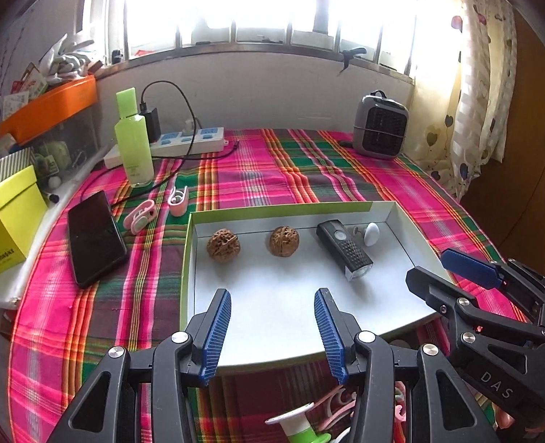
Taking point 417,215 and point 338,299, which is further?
point 417,215

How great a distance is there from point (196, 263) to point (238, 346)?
0.091 m

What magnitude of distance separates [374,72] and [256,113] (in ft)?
1.255

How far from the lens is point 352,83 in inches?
20.70

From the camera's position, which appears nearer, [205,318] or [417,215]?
[205,318]

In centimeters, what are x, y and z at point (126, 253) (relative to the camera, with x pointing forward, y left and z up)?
(19.8, 15.5, -3.1)

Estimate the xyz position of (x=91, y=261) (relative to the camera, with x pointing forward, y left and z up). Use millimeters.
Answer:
(182, 199, -39)

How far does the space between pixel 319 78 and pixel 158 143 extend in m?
0.440

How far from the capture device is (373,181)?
351mm

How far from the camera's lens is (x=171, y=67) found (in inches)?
16.20

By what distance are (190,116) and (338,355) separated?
1.952 feet

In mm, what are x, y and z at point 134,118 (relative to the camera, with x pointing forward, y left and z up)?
(246, 192, 148)

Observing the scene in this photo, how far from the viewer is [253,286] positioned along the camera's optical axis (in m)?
0.190

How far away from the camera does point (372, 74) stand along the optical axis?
0.509 metres

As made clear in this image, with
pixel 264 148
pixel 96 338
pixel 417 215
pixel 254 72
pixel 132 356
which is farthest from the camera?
pixel 254 72

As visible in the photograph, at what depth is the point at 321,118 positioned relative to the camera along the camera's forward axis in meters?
0.588

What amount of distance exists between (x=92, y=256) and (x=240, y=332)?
18.7cm

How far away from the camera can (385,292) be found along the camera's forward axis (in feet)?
0.623

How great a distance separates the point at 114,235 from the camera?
8.29 inches

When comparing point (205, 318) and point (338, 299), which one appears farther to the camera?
point (338, 299)

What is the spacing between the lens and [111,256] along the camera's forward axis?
0.626ft

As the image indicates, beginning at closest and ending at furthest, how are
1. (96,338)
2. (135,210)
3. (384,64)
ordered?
1. (96,338)
2. (135,210)
3. (384,64)

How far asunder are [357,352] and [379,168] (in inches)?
16.00
